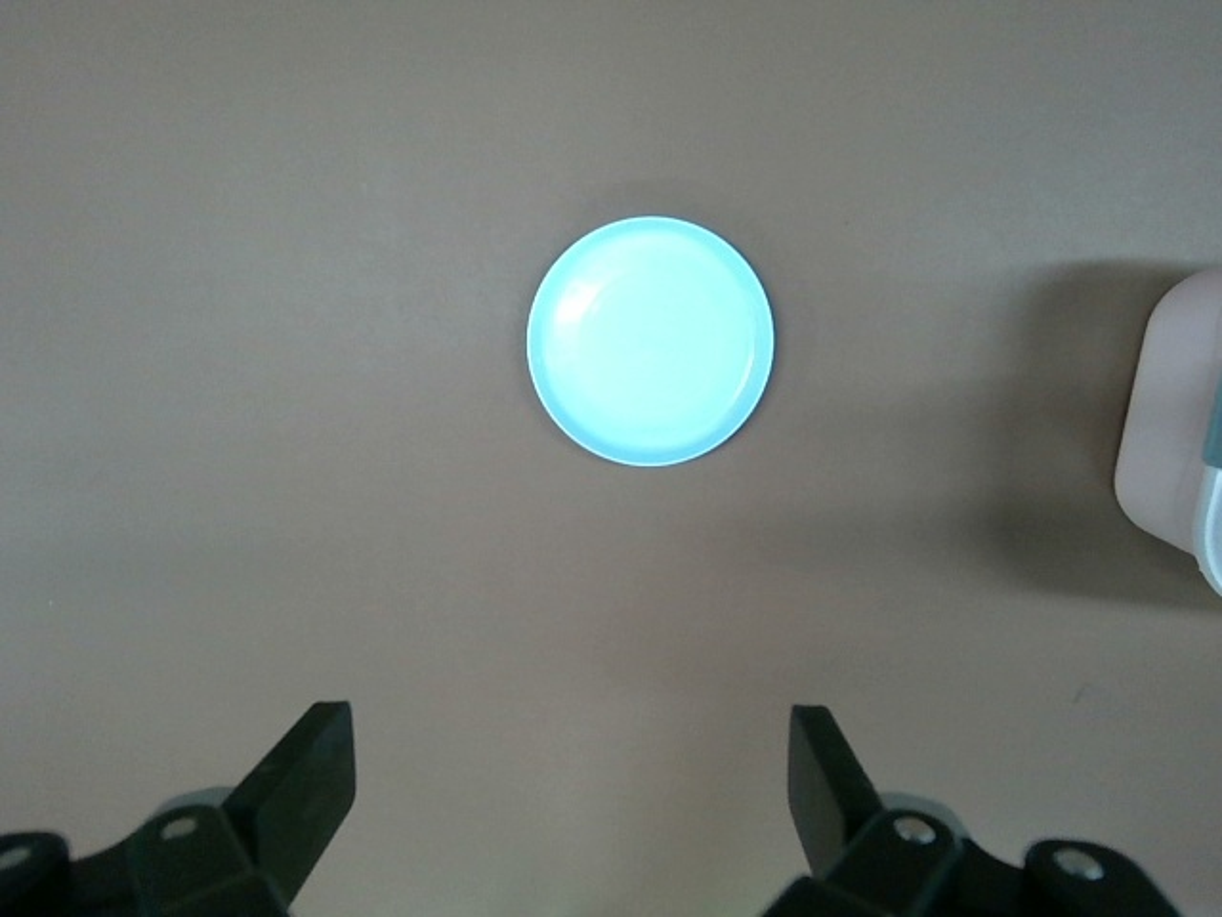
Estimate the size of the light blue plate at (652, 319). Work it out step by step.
True span ~ 18.6 cm
Edge pixels: (650, 216), (650, 465)
Span in the image = 465 - 216 = 249 px
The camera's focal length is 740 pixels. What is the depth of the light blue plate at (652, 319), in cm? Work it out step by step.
Distance = focal length * true span / span in the image = 740 * 18.6 / 249 = 55.3 cm
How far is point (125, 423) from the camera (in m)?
0.620
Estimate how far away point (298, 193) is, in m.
0.576
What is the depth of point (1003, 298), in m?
0.549
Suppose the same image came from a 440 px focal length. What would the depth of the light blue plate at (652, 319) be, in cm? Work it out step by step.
Distance = focal length * true span / span in the image = 440 * 18.6 / 249 = 32.9 cm
